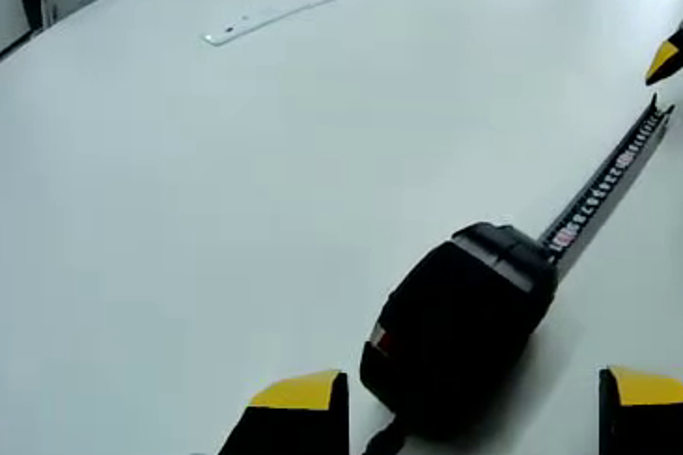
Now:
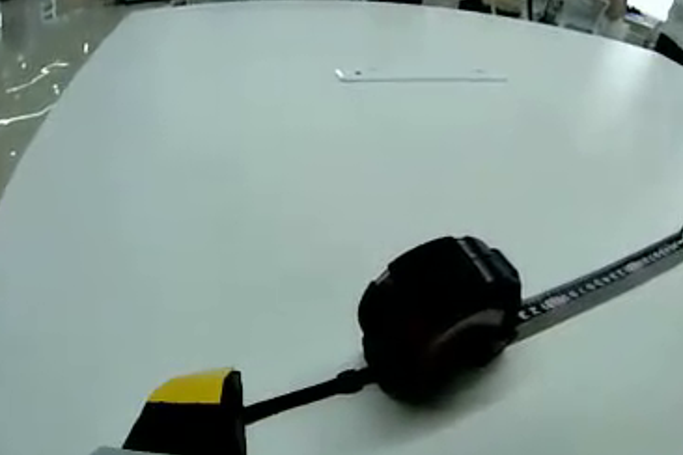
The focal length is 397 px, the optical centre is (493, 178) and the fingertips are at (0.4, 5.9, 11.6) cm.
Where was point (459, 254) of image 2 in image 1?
[473, 264]
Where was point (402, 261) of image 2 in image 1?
[398, 299]
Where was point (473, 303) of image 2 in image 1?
[508, 316]
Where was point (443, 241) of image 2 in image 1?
[441, 252]
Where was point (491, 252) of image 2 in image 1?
[507, 240]
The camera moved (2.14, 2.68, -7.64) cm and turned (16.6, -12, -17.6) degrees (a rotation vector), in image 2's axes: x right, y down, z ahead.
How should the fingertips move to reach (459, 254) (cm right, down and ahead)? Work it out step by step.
Same point in image 1: (473, 264)
Lens distortion: small
Without the rotation = (473, 264) rotated by (-16.6, 12, 17.6) degrees = (511, 397)
Parallax in y = 397 - 254 = 143 px
Pixels from centre = 397 - 178 = 219 px
Depth = (focal length * move down - pixels from centre * move ahead) / parallax = (397 * 2.68 - 219 * (-7.64)) / 143 = (1063.96 - (-1673.16)) / 143 = 2737.12 / 143 = 19.1 cm
Right of the camera = (x - centre x) * depth / focal length = (459 - 493) * 19.1 / 397 = -1.6 cm
Down from the camera = (y - centre y) * depth / focal length = (254 - 178) * 19.1 / 397 = 3.7 cm
Offset = (right, down, depth) - fingertips = (-1.6, 3.7, 19.1) - (0.4, 5.9, 11.6) = (-2.0, -2.2, 7.5) cm
If I closed now, would that point be between the fingertips? no
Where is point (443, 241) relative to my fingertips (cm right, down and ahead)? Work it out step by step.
Same point in image 1: (441, 252)
Lens distortion: small
Without the rotation = (441, 252) rotated by (-16.6, 12, 17.6) degrees = (482, 370)
Parallax in y = 370 - 241 = 129 px
Pixels from centre = 370 - 178 = 192 px
Depth = (focal length * move down - pixels from centre * move ahead) / parallax = (397 * 2.68 - 192 * (-7.64)) / 129 = (1063.96 - (-1466.88)) / 129 = 2530.84 / 129 = 19.6 cm
Right of the camera = (x - centre x) * depth / focal length = (443 - 493) * 19.6 / 397 = -2.5 cm
Down from the camera = (y - centre y) * depth / focal length = (241 - 178) * 19.6 / 397 = 3.1 cm
Offset = (right, down, depth) - fingertips = (-2.5, 3.1, 19.6) - (0.4, 5.9, 11.6) = (-2.9, -2.8, 8.0) cm
If I closed now, would that point be between the fingertips? no
